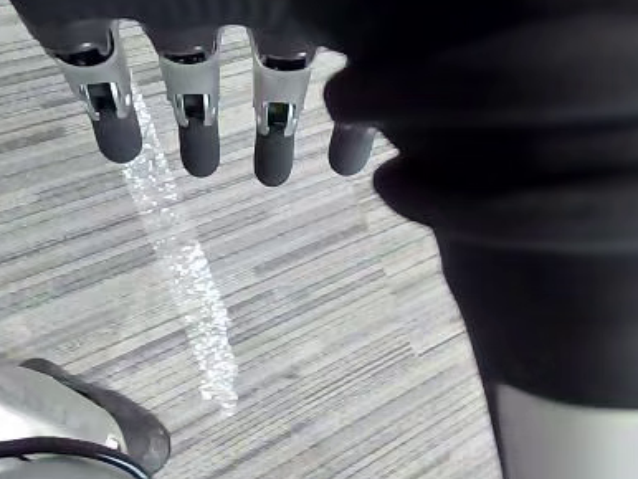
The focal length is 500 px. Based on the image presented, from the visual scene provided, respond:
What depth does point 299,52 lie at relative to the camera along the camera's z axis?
0.135m

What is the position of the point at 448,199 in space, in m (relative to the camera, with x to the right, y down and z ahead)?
(0.016, -0.005, 0.067)

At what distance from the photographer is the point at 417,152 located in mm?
70

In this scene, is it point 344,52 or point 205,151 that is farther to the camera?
point 205,151

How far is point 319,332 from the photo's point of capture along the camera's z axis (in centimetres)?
64.5

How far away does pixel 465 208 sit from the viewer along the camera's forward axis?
0.066 meters

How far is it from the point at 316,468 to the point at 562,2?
0.668 meters

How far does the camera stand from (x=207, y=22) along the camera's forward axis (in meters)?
0.090

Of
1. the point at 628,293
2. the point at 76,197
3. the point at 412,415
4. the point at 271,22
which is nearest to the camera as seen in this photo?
the point at 628,293

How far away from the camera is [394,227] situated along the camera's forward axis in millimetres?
696

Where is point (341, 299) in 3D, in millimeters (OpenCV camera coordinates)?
(27, 77, 658)

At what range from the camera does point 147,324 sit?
56.1 centimetres

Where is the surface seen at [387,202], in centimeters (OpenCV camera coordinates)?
(1.0, -0.6, 7.9)

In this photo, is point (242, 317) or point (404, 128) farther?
point (242, 317)

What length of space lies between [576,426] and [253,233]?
0.544 meters

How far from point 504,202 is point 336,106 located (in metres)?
0.028

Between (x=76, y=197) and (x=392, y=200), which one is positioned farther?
(x=76, y=197)

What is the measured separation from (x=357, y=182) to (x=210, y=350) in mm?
286

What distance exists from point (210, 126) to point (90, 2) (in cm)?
9.8

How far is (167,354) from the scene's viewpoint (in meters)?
0.567

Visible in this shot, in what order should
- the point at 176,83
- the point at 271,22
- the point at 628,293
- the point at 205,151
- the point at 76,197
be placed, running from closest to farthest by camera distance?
the point at 628,293
the point at 271,22
the point at 176,83
the point at 205,151
the point at 76,197

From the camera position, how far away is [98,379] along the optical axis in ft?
1.786

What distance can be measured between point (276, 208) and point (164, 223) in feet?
0.457
